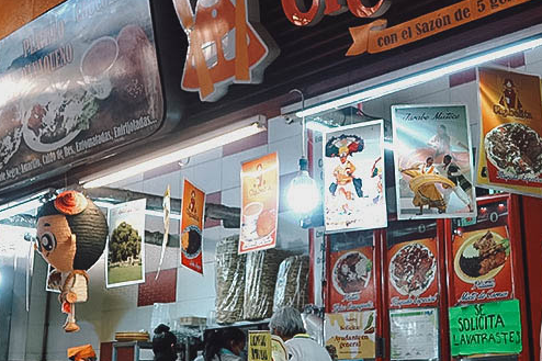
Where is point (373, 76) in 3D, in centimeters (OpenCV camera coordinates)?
(52, -53, 436)

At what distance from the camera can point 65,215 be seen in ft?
20.5

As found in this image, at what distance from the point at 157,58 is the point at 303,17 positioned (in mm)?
1252

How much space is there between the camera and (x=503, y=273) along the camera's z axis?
5.82 metres

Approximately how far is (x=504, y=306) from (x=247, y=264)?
2.52 meters

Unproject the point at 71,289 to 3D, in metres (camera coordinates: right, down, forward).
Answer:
(-1.44, 0.78, 6.26)

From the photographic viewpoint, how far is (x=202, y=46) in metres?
5.23

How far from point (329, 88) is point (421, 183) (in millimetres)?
1212

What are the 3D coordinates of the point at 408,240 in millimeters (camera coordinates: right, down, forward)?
(1036, 450, 6505)

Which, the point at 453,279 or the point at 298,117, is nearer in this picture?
the point at 298,117

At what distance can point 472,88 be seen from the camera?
22.5ft

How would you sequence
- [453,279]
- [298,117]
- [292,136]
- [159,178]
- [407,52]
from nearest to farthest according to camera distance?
[407,52], [298,117], [453,279], [292,136], [159,178]

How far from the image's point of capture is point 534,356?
5.64 metres

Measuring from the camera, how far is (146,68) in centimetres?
557

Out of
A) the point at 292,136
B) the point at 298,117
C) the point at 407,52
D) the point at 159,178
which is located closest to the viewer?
the point at 407,52

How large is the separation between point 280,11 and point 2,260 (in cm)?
551

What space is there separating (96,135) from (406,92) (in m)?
2.81

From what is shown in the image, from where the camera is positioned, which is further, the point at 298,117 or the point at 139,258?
the point at 139,258

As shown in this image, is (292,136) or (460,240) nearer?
(460,240)

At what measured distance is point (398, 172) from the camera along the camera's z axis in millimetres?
5668

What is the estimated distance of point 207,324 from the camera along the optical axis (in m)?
8.06

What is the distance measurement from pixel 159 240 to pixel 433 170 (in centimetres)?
389

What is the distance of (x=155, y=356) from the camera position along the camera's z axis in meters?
7.61
